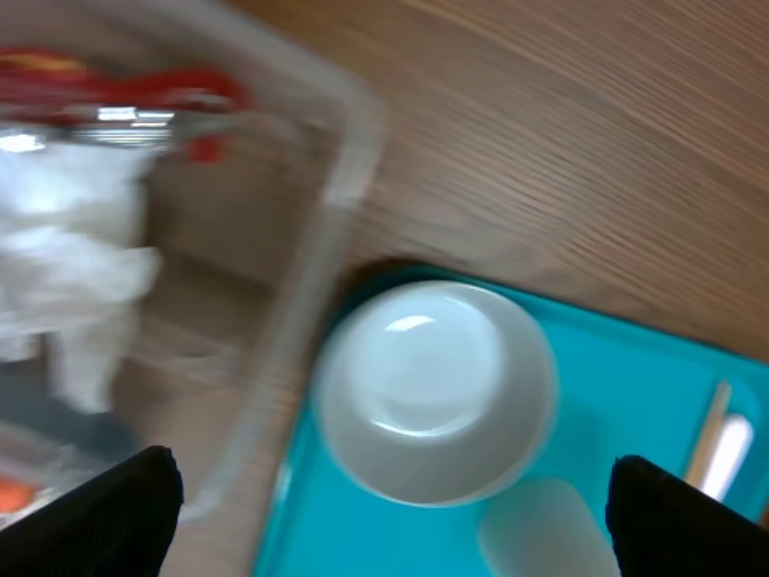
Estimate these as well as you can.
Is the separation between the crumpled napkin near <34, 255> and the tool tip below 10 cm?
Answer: no
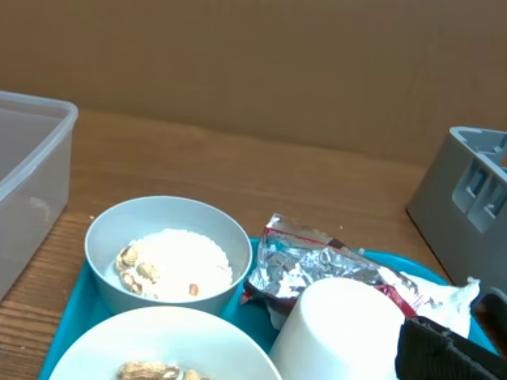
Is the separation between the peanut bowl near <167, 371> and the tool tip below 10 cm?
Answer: no
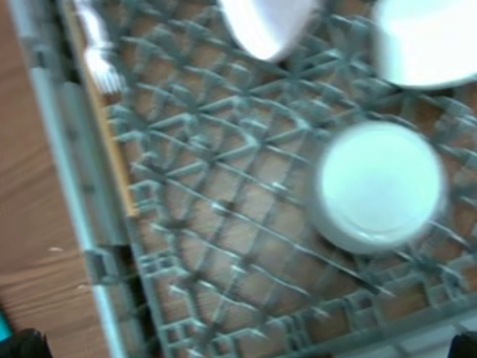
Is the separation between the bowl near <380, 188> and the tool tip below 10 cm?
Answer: no
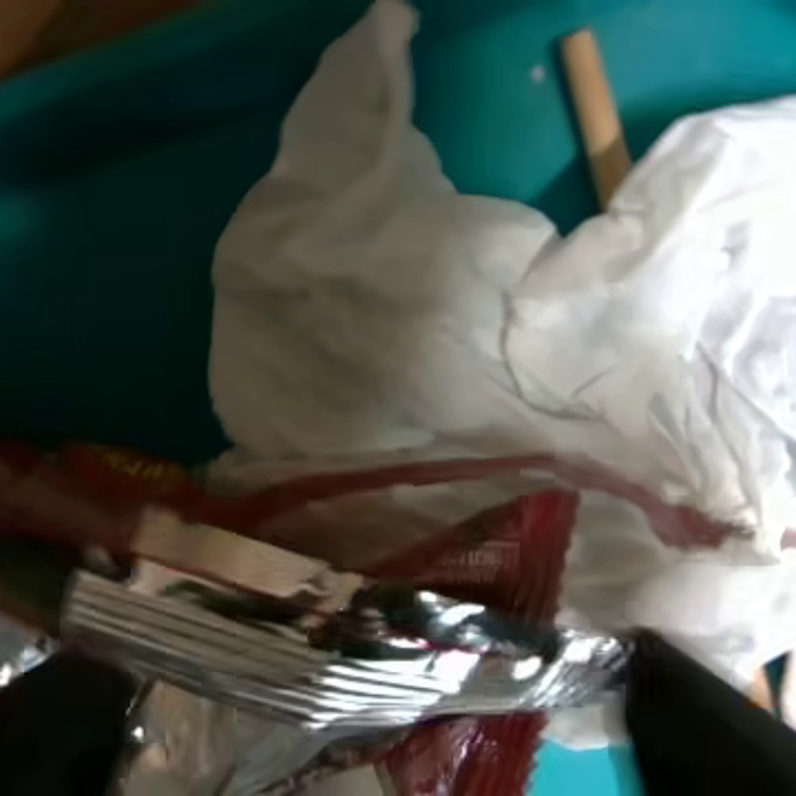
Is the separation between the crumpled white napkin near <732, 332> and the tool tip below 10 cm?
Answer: yes
